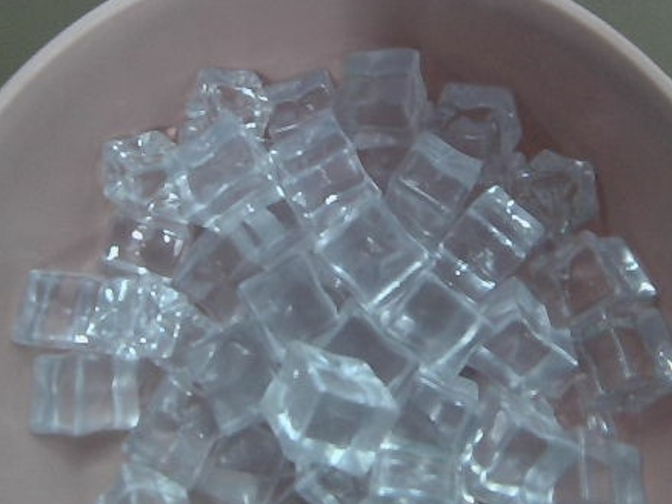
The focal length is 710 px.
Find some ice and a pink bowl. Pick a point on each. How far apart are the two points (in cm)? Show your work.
Ice: at (85, 394), depth ≈ 20.3 cm
Pink bowl: at (279, 9), depth ≈ 18.6 cm
Offset across the image ≈ 12.0 cm
Depth offset = 20.3 − 18.6 = 1.7 cm
Total distance = √(offset across the image² + depth offset²) = √(12.0² + 1.7²) = 12.1 cm
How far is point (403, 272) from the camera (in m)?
0.198
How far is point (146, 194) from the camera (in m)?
0.207
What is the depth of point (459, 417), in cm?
19.3
